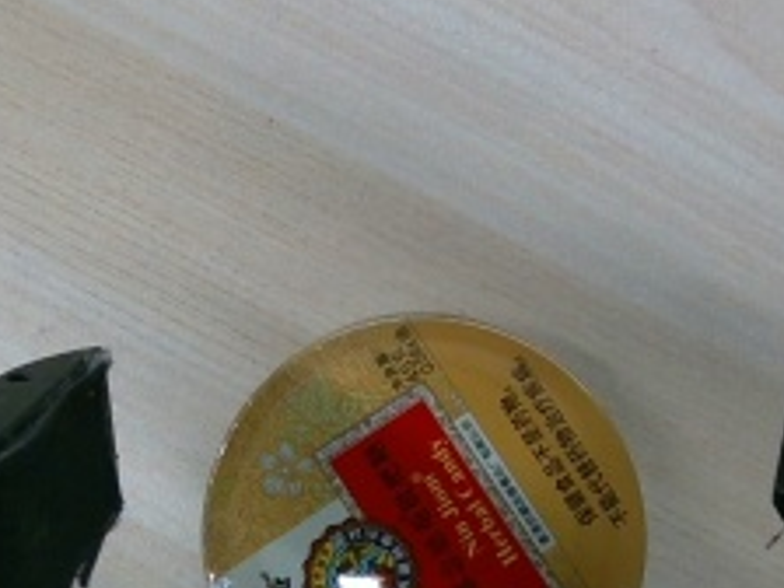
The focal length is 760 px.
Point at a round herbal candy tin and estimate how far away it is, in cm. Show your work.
Pixel: (425, 519)
Opposite edges: (204, 533), (642, 533)
Size in pixels = 642 - 204 = 438 px
Actual size: about 7.0 cm
Depth = focal length * actual size / size in pixels = 760 * 7.0 / 438 = 12.1 cm
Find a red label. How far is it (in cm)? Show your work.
Pixel: (404, 470)
Opposite edges: (411, 546), (487, 495)
Size in pixels = sqrt((487 - 411)^2 + (546 - 495)^2) = 92 px
Actual size: about 1.5 cm
Depth = focal length * actual size / size in pixels = 760 * 1.5 / 92 = 12.4 cm
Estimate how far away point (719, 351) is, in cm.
14.4
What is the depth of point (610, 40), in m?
0.148
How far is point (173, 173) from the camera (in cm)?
14.9
